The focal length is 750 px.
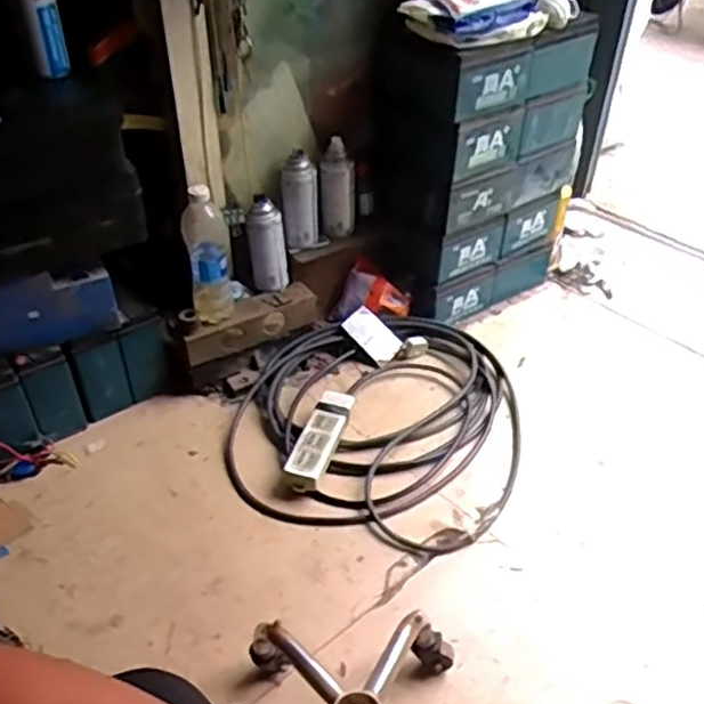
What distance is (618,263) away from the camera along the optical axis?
5.410 ft

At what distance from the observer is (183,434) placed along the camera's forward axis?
1.20 metres

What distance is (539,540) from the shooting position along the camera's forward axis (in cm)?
105.0

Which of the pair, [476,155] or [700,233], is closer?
[476,155]

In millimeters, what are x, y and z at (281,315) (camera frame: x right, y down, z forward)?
(-123, -61, 1289)

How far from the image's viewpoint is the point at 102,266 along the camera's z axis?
108.5 cm

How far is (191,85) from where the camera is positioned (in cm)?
111.4

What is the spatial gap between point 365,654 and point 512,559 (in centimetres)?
25.1

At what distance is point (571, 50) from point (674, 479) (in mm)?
717

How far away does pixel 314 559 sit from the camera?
3.308 feet

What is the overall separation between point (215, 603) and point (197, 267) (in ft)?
1.73

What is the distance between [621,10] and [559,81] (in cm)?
45.9

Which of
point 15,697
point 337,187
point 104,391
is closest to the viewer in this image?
point 15,697

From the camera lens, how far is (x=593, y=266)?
1623mm

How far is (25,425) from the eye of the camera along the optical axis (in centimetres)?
112.4

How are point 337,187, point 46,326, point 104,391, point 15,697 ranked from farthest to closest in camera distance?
1. point 337,187
2. point 104,391
3. point 46,326
4. point 15,697

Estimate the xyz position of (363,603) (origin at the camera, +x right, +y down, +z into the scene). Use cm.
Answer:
(1.5, 33.2, 96.3)

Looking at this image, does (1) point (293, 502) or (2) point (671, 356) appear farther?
(2) point (671, 356)

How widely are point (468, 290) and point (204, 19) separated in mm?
657

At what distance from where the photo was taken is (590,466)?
116.5 cm

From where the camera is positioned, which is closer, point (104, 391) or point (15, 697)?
point (15, 697)

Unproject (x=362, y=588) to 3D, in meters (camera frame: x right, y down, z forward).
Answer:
(0.014, 0.318, 0.981)

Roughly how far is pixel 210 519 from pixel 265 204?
53.5cm
